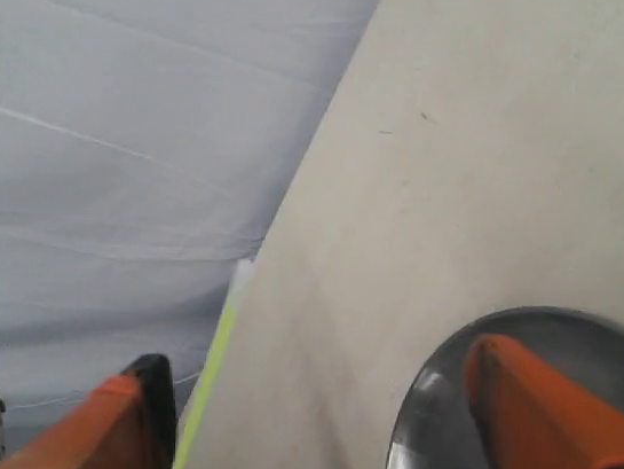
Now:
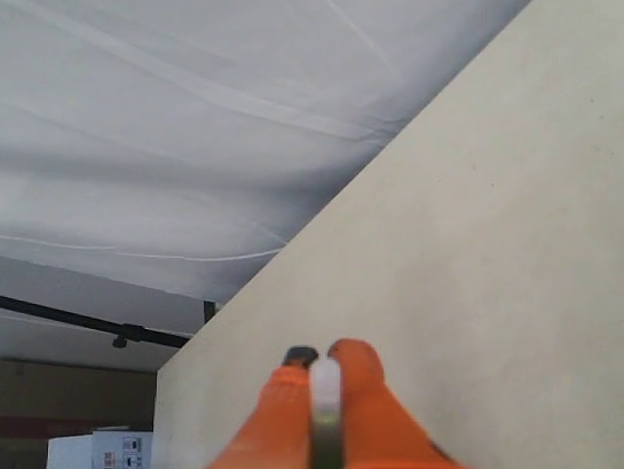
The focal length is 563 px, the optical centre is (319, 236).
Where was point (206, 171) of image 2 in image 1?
[126, 313]
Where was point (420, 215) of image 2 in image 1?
[277, 303]
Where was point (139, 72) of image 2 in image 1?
[47, 251]
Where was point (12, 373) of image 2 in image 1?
out of view
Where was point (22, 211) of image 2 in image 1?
out of view
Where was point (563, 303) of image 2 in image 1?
[348, 337]
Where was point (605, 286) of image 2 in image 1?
[364, 316]
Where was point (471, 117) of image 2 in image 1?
[292, 222]
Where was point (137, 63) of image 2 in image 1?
[45, 244]
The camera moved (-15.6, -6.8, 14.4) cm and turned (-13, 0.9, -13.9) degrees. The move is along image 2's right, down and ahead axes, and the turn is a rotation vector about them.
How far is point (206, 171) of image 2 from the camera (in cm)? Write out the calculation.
Match in image 1: (126, 313)
Lens distortion: small
Without the rotation = (126, 313) rotated by (13, -0.9, 13.9) degrees = (118, 136)
Parallax in x = 118 - 206 = -88 px
Pixels from centre = 118 - 319 = -201 px
Depth = (focal length * move right - pixels from centre * move ahead) / parallax = (563 * (-15.6) - (-201) * 14.4) / (-88) = (-8782.8 - (-2894.4)) / (-88) = -5888.4 / (-88) = 66.9 cm
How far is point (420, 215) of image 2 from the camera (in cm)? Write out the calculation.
Match in image 1: (277, 303)
Lens distortion: small
Without the rotation = (277, 303) rotated by (13, -0.9, 13.9) degrees = (269, 163)
Parallax in x = 269 - 420 = -151 px
Pixels from centre = 269 - 319 = -50 px
Depth = (focal length * move right - pixels from centre * move ahead) / parallax = (563 * (-15.6) - (-50) * 14.4) / (-151) = (-8782.8 - (-720)) / (-151) = -8062.8 / (-151) = 53.4 cm
